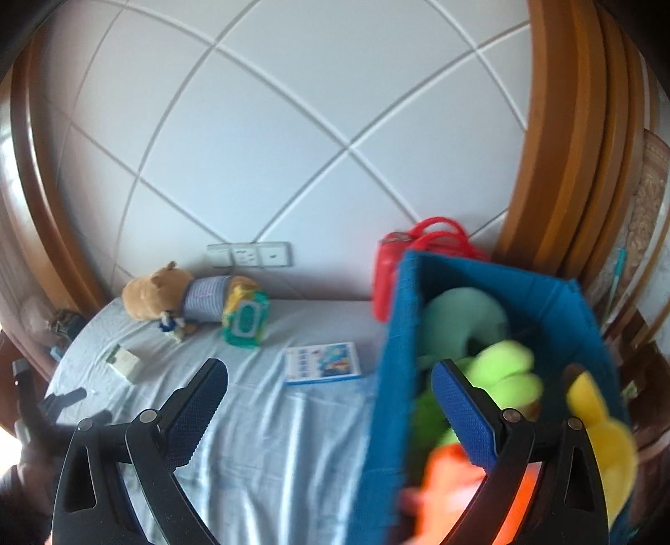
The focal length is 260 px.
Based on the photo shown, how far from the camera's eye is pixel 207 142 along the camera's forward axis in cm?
52.1

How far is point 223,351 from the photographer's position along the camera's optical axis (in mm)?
644

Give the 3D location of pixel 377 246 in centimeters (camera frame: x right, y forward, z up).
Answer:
(13.0, 71.3, 11.0)

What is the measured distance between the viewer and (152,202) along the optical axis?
0.617 metres

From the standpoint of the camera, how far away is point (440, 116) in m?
0.470

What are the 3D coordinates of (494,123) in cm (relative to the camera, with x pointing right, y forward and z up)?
(40.8, 45.5, 40.4)

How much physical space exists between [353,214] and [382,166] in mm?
150

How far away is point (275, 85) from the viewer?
43.9 cm

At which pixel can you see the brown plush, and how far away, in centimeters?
(168, 296), 63.4 centimeters

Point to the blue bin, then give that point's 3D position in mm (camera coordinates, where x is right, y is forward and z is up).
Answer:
(494,294), at (338, 457, -18)

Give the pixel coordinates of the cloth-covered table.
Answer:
(268, 440)

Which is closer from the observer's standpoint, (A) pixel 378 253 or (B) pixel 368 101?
(B) pixel 368 101

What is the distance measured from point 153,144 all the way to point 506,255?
3.306ft

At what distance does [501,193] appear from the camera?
57.7 cm

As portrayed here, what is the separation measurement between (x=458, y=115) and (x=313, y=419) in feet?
2.534

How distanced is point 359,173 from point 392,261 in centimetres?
22.7

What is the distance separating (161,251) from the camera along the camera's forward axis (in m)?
0.734

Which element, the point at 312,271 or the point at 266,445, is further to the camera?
the point at 312,271

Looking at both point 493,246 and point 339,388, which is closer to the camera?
point 339,388

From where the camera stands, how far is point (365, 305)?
0.770m
